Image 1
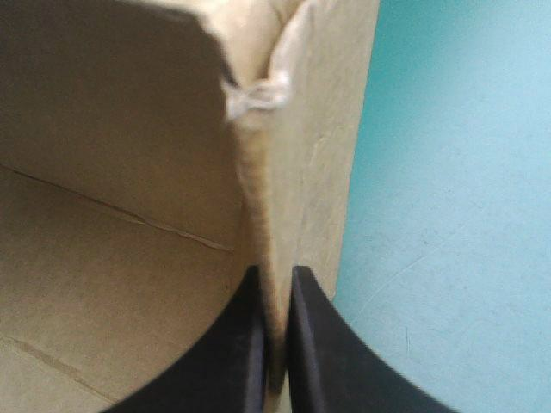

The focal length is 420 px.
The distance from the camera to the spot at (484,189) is 26 cm.
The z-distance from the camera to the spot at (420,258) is 25 cm.
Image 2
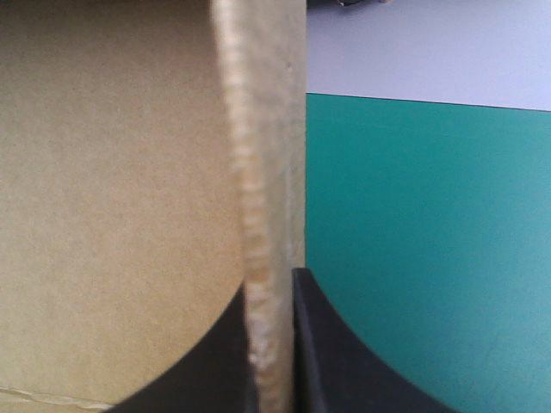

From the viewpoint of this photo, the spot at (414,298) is 49 cm away.
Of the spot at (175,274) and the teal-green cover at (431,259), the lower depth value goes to the spot at (175,274).
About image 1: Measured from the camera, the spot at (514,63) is 31 cm away.
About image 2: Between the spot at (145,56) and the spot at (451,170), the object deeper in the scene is the spot at (451,170).
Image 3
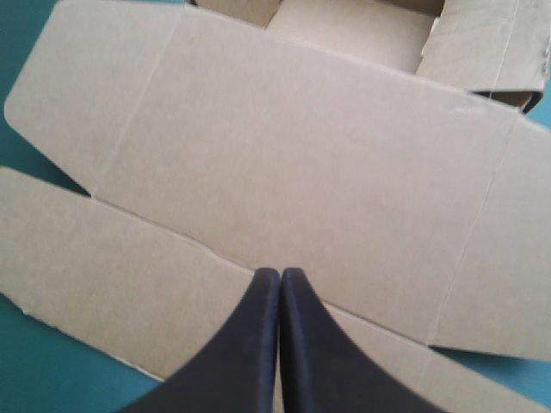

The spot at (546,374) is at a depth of 30 cm.
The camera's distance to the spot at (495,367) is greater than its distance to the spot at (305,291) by 20 cm.
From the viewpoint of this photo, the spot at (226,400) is 6 cm away.
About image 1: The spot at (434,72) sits 31 cm from the camera.
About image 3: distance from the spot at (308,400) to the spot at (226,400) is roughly 1 cm
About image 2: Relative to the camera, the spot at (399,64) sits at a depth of 70 cm.
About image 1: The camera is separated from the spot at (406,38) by 33 cm.
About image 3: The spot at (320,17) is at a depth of 48 cm.
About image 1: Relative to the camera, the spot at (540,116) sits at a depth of 28 cm.
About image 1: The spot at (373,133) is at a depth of 29 cm.
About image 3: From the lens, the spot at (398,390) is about 7 cm away.
